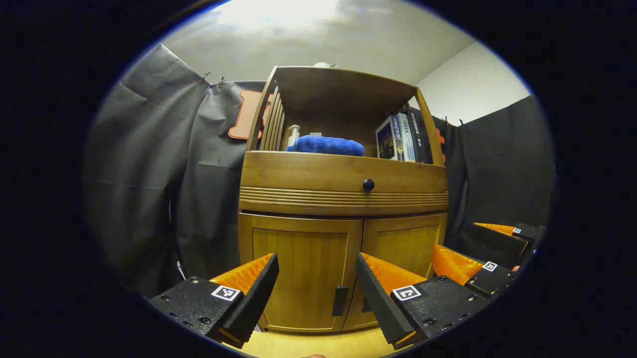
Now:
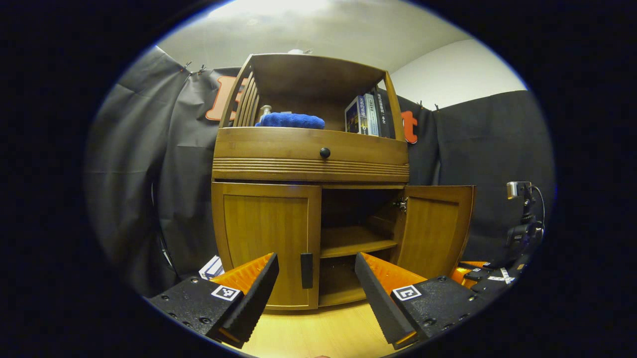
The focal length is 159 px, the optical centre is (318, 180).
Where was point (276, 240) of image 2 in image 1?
[310, 275]
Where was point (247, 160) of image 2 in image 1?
[280, 191]
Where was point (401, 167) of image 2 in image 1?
[441, 195]
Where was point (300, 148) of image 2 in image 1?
[339, 179]
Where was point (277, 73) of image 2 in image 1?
[304, 90]
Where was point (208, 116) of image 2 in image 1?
[231, 134]
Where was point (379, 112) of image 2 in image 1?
[414, 134]
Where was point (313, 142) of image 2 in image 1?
[354, 172]
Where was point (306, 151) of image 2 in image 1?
[346, 183]
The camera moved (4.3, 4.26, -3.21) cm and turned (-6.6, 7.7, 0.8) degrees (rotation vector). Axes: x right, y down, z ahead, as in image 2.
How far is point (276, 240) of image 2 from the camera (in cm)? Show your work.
Match in image 1: (310, 275)
Lens distortion: too large to triangulate
Depth by eye ≈ 35.2 cm
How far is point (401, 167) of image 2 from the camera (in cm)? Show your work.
Match in image 1: (441, 195)
Lens distortion: too large to triangulate
Depth by eye ≈ 41.4 cm
